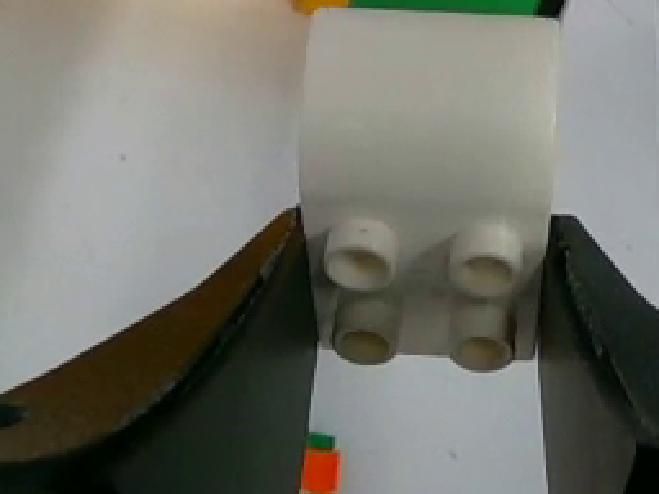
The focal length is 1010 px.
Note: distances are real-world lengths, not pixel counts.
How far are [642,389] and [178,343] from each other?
1.68 inches

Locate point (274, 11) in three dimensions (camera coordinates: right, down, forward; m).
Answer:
(-0.027, -0.117, 0.500)

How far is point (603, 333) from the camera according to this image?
96mm

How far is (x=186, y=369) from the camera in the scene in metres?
0.092

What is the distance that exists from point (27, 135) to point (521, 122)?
35.4 centimetres

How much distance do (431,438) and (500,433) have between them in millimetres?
34

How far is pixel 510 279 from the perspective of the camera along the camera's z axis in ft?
0.405

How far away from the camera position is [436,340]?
136mm

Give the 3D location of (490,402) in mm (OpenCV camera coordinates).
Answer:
(73, 69, 457)

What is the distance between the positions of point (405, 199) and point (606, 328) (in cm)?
3.4

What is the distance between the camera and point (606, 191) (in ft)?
1.720

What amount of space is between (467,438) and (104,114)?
0.211 m

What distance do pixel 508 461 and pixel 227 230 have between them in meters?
0.158

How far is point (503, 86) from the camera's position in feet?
0.383

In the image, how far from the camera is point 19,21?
455 mm

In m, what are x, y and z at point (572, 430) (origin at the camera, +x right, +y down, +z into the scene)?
(0.024, 0.018, 0.098)

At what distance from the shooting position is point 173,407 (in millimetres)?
83

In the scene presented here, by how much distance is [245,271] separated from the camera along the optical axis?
0.393 ft
